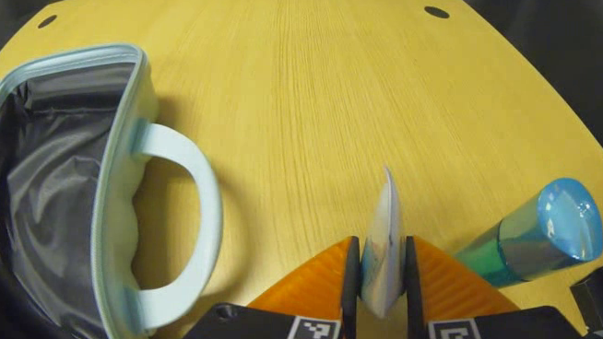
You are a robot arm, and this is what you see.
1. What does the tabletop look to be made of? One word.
Wood
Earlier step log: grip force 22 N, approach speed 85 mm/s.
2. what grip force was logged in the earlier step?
The logged grip force was 22 N.
3. Determine the distance from the desk located at [314, 81] to the spot at [587, 122]. In centimetres, please.
about 73.8 centimeters
4. How much distance separates the camera from the spot at [298, 202]? In centimetres, please.
about 21.4 centimeters
5. Now determine: the spot at [431, 275] or the desk located at [314, 81], which is farther from the camera?
the desk located at [314, 81]
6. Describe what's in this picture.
A gripper with orange and black fingers pinches a thin pale item above a yellowish round-edged table, with a light blue, dark-lined container with a handle on the left and a teal bottle-like object with a blue top on the right.
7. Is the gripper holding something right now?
Yes, it's holding something.
